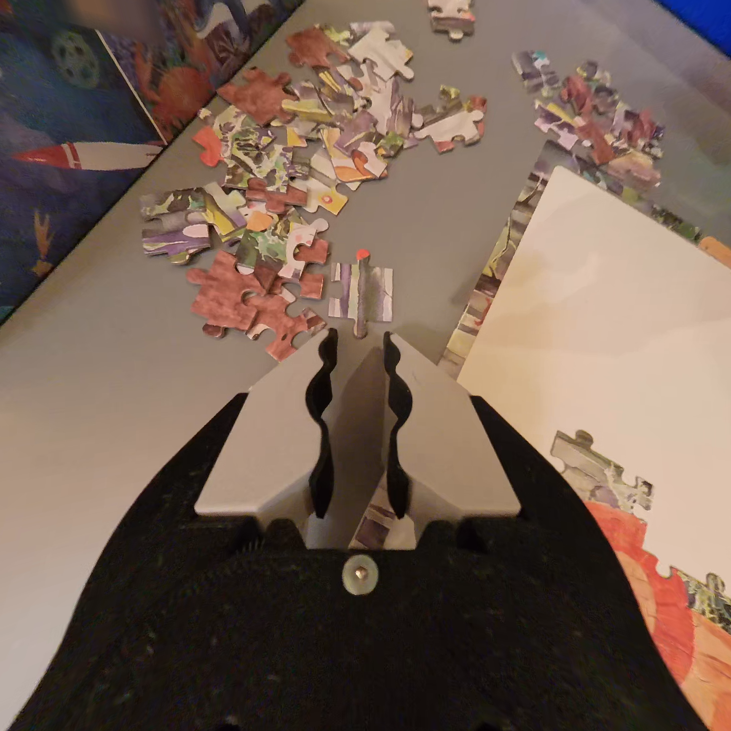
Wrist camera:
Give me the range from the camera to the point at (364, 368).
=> 15.7 centimeters
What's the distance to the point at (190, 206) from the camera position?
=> 15.5 centimeters
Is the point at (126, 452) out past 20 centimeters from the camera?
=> nope
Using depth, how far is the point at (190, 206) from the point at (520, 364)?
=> 19.3 centimeters
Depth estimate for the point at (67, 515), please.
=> 12.3 centimeters
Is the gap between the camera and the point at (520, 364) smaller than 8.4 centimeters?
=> nope
